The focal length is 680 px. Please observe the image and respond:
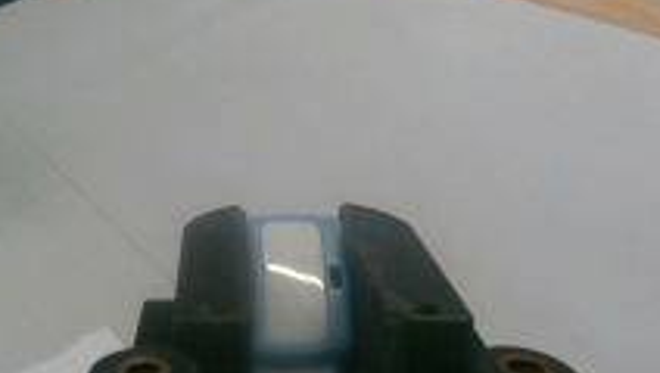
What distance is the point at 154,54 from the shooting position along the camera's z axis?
1.385 feet

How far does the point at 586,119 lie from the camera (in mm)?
345

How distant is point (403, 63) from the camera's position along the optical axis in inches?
15.56

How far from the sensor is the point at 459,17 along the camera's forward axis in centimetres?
43.5

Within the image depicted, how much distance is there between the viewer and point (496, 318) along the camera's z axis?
251 mm

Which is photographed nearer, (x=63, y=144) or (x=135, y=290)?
(x=135, y=290)

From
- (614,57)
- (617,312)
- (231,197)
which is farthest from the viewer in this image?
(614,57)

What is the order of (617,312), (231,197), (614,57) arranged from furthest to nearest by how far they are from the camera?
1. (614,57)
2. (231,197)
3. (617,312)

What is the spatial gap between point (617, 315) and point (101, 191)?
0.740 ft

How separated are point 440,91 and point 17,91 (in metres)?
0.249

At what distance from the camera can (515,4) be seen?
444 mm

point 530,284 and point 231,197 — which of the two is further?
point 231,197

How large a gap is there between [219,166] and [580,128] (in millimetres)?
172

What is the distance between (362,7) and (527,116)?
0.502 ft

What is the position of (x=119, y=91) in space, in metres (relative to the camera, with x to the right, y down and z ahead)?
(-0.124, -0.056, 0.389)

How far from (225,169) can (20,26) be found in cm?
24.5

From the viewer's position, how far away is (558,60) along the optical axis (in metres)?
0.389

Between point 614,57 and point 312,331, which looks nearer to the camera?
point 312,331

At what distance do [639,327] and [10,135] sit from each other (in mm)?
316

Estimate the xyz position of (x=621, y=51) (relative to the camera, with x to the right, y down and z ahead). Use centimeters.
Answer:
(15.3, -7.2, 39.2)

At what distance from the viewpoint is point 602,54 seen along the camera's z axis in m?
0.390

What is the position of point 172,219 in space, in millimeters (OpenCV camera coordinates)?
(-71, 15, 300)

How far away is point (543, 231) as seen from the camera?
0.939ft
